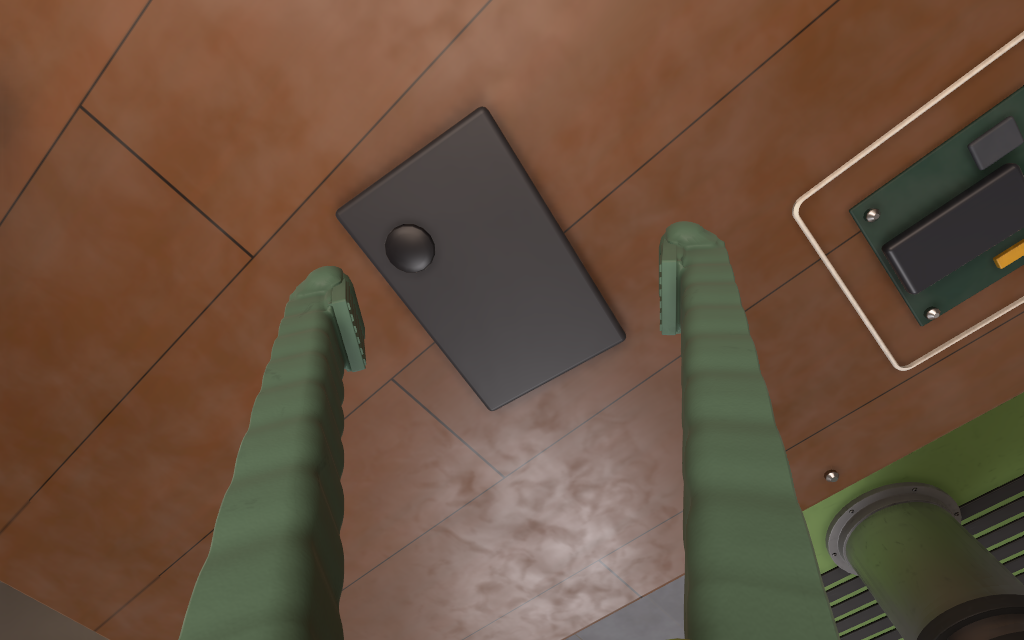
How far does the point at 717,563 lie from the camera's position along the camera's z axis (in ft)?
0.232

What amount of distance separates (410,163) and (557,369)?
0.188 metres

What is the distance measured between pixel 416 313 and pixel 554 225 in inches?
4.83

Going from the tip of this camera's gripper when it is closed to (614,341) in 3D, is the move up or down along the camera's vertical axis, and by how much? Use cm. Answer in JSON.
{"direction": "down", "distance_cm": 3.4}

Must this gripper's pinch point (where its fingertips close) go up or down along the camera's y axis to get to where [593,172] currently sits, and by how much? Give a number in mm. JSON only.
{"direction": "up", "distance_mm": 84}

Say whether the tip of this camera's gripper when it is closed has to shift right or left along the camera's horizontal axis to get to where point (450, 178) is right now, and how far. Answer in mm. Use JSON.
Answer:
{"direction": "left", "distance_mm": 39}

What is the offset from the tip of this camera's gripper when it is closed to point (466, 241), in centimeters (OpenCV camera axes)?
(-3.0, -3.9, 11.3)

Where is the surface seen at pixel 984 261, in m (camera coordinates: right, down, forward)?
(0.342, -0.042, 0.353)

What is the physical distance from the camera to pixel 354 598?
518 mm

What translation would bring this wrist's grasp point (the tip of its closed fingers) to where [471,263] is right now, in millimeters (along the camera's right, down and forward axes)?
(-27, -24, 120)

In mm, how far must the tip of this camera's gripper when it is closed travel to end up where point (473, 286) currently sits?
130

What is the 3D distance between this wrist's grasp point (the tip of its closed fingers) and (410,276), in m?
0.145

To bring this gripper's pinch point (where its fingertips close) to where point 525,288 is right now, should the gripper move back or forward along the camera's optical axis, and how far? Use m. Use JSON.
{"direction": "forward", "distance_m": 0.127}

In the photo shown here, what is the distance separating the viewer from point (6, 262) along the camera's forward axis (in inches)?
14.57

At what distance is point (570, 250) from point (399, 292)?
0.130 metres

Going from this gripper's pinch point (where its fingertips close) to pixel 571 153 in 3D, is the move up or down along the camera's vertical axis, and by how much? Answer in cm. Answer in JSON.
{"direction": "up", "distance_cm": 9.6}

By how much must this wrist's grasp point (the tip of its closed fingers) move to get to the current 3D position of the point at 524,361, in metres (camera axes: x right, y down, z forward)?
(0.012, 0.050, 0.152)

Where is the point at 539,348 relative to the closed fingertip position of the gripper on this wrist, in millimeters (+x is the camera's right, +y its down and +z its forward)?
(24, 39, 147)

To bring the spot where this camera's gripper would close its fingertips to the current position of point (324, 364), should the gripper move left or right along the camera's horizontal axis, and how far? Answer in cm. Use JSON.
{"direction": "left", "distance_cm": 5.6}

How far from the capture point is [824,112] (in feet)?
1.041
